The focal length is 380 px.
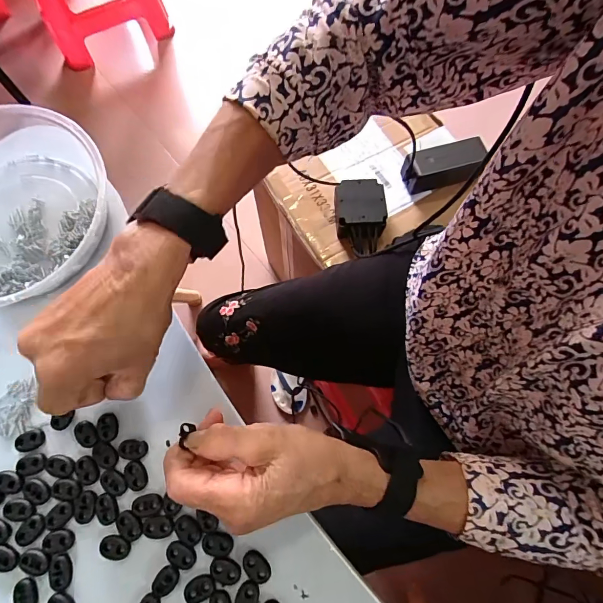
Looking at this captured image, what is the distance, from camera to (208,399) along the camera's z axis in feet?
1.02

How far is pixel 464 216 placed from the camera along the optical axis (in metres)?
0.30

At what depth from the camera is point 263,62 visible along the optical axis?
0.25 meters

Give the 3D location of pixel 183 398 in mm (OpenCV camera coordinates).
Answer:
(-96, 79, 315)

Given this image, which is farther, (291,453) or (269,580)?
(269,580)

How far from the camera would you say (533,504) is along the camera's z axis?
0.28 metres

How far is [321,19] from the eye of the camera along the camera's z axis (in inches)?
9.79

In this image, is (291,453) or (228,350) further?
(228,350)

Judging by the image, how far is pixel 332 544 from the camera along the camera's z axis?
10.97 inches

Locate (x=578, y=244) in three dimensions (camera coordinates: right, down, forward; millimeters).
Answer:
(167, -35, 232)

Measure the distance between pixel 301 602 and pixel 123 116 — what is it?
166.6cm

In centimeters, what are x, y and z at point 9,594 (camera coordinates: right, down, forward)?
(-20.7, 20.7, 27.2)

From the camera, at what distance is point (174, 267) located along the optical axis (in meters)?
0.24

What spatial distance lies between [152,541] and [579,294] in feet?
1.10

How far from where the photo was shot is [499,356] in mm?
329

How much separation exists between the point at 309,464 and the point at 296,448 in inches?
0.50

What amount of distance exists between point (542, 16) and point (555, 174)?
0.09 meters

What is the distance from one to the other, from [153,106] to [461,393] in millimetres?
1638

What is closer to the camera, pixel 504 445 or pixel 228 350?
pixel 504 445

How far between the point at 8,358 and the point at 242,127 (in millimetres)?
272

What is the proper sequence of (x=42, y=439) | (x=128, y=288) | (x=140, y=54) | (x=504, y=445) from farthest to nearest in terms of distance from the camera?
(x=140, y=54), (x=504, y=445), (x=42, y=439), (x=128, y=288)

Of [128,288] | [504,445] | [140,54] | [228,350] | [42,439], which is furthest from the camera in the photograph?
[140,54]

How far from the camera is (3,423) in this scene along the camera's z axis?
0.31 meters
